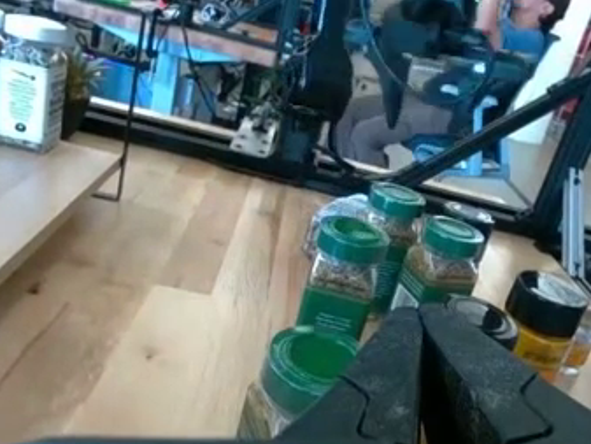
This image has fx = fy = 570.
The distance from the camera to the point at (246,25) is 103.0 in.
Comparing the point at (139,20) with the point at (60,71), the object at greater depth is the point at (139,20).
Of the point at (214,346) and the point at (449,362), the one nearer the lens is the point at (449,362).
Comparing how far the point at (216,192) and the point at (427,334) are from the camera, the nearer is the point at (427,334).
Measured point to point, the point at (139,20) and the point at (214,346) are 81.6 in apart.
